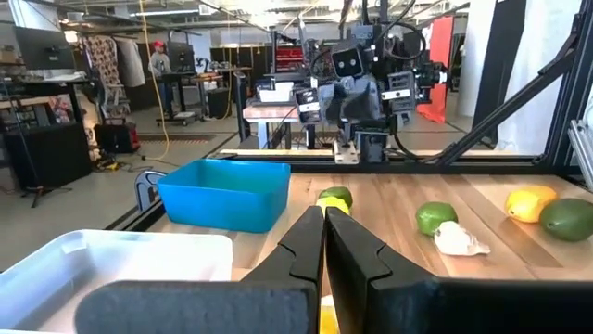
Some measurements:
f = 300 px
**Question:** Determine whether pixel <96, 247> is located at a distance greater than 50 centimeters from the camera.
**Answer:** Nope

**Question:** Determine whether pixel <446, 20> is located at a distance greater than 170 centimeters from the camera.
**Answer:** Yep

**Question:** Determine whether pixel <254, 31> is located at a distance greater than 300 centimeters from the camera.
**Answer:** Yep

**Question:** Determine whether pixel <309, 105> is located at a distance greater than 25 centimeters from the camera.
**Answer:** Yep

